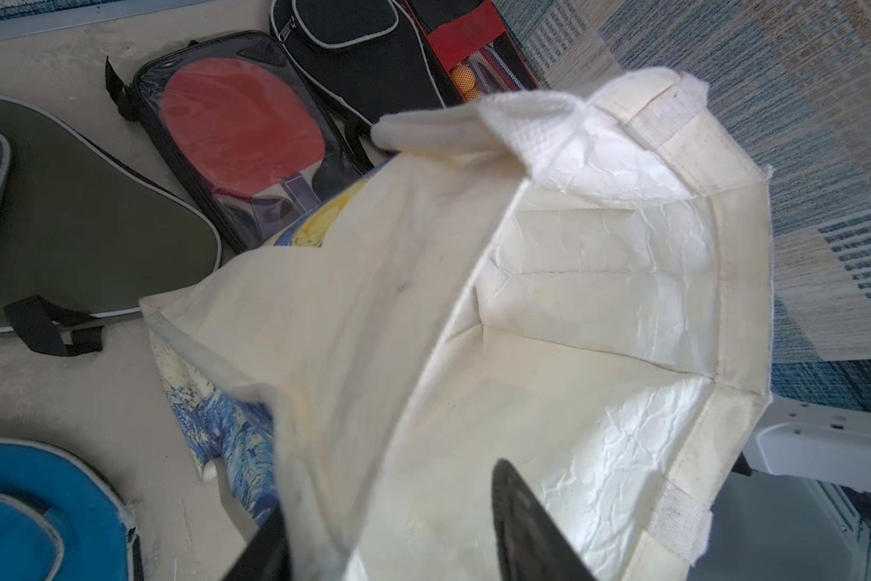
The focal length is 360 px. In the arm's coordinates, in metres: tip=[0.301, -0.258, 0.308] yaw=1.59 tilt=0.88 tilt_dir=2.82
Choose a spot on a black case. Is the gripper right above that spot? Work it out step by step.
Black case: pixel (250, 214)
Where the gripper would land: (301, 429)
Offset right in the picture ≈ -0.068 m
Offset up in the picture ≈ 0.191 m
Picture right, in the arm's axes = (cos(yaw), sin(yaw)) = (cos(1.59), sin(1.59)) = (-0.019, 1.000)
Picture up, in the arm's axes = (-sin(yaw), cos(yaw)) = (-1.000, -0.019)
Move = offset right × picture right + offset up × picture up = -0.068 × (-0.019, 1.000) + 0.191 × (-1.000, -0.019) = (-0.190, -0.072) m
Target = tip + move = (0.301, -0.258) + (-0.190, -0.072) = (0.111, -0.330) m
Length of the move = √((-0.190)² + (-0.072)²) = 0.203 m
Lined up (within 0.02 m)? 0.203 ≥ 0.02, so no
